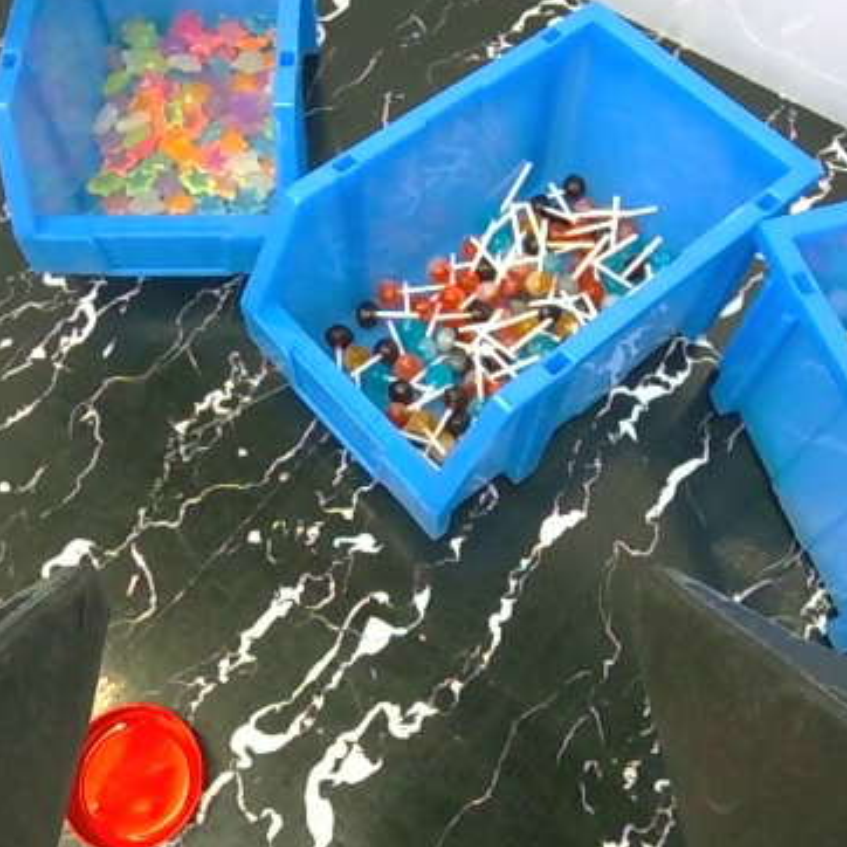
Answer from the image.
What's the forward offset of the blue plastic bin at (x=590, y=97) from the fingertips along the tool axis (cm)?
Still 39.6 centimetres.

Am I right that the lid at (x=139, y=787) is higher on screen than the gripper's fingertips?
No.

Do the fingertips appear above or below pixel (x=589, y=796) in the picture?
The fingertips appear above pixel (x=589, y=796) in the picture.

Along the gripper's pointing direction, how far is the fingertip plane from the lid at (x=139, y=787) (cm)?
It's 7.6 centimetres.

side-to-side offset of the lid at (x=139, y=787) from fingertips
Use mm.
Around 107 millimetres to the left.

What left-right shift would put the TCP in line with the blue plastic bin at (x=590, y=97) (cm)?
Approximately 11.9 centimetres to the right.

